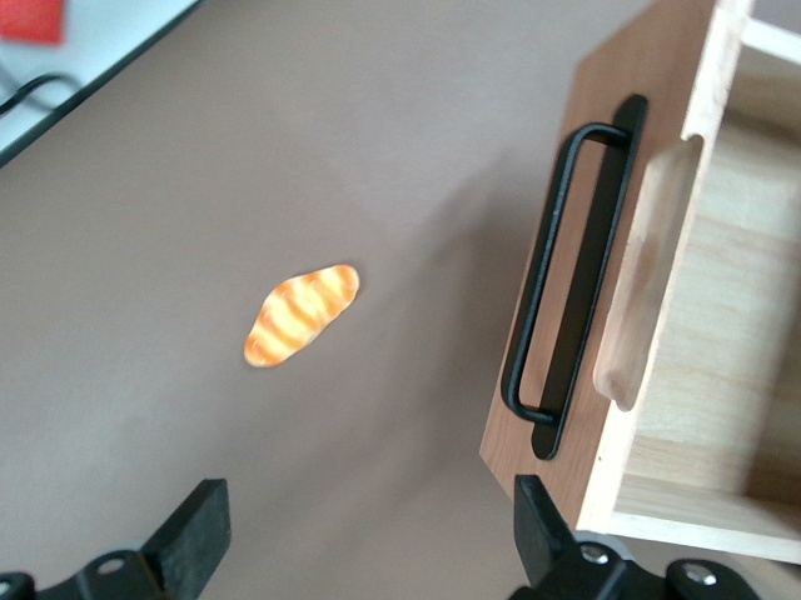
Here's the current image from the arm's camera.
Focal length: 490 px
Question: how long is the thing, the roll
(A) 3.0 inches
(B) 5.4 inches
Answer: B

Question: Grasp planning: width of the roll?
(A) 1.5 inches
(B) 2.4 inches
Answer: B

Question: Say which is more distant from the camera: the roll or the handle.
(A) the roll
(B) the handle
Answer: A

Question: how far apart the roll at pixel (302, 313) and the handle at pixel (570, 269)
(A) 10.7 inches
(B) 6.7 inches
(C) 17.2 inches
(D) 27.5 inches
Answer: A

